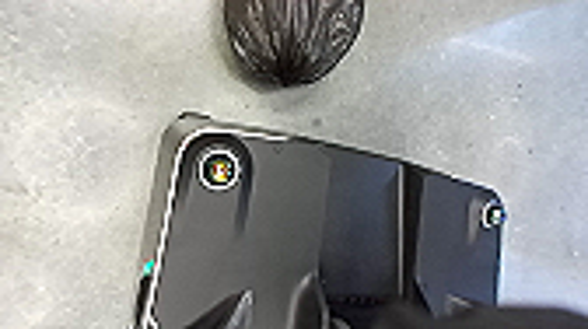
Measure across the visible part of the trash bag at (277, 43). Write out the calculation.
Real span ~ 23.1 cm
Edges: (232, 43), (351, 43)
Span in the image = 351 - 232 = 119 px
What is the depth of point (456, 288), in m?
0.597
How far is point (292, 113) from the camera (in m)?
0.767
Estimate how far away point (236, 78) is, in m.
0.711
